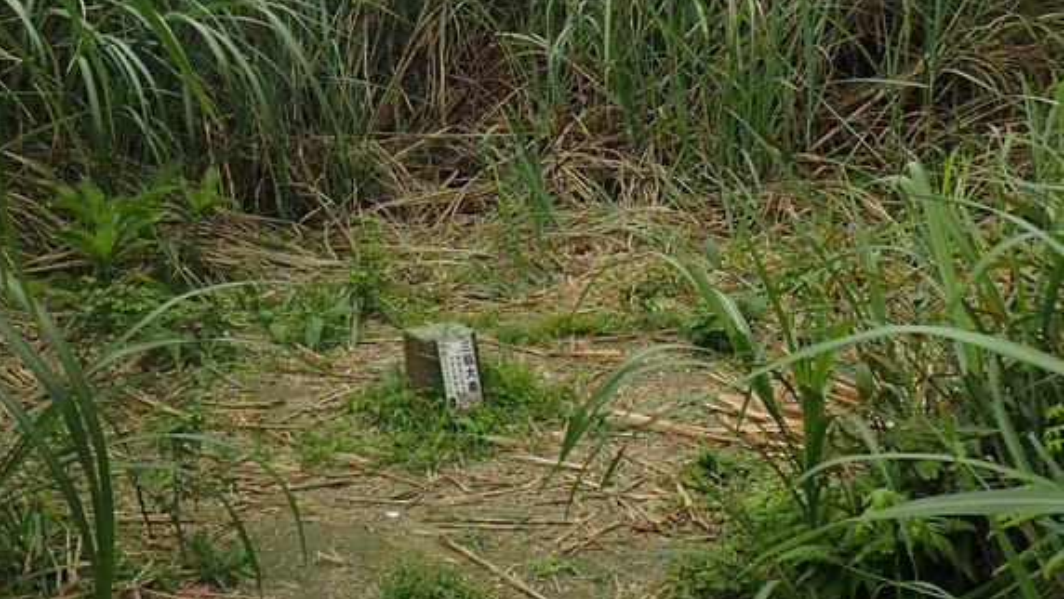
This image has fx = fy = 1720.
Q1. What is the true length of the grass clump at pixel (454, 428), not its size in pixels?
A1. 48 cm

Q2. What's the camera's distance to the grass clump at pixel (454, 428)?
A2. 390 cm

